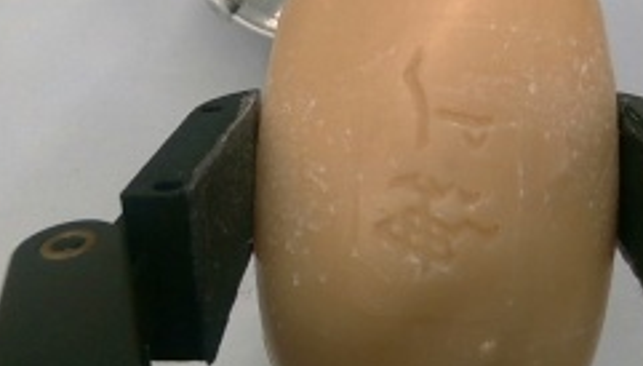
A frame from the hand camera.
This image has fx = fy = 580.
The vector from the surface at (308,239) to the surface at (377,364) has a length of 0.020 meters.
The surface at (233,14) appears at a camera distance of 0.168 meters.
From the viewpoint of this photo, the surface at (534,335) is 0.079 meters away.
